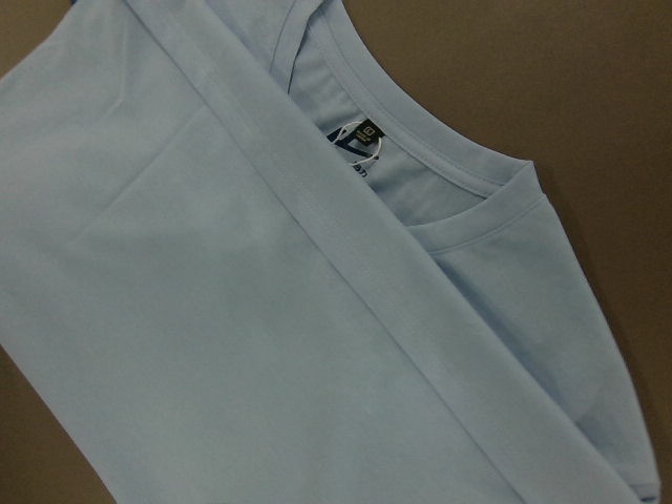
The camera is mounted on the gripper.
Q1. Is the surface at (258,159) or the surface at (652,125) the nearer one?
A1. surface at (652,125)

Q2. Figure out whether the surface at (11,331) or the surface at (648,386) is nearer the camera.
A2. surface at (648,386)

Q3. What depth would a depth sensor at the camera report for the surface at (147,192)? (Unit: inches)
A3. 13.7

Q4. Compute the depth of the surface at (21,36) in camera coordinates. (Unit: inches)
A4. 16.1

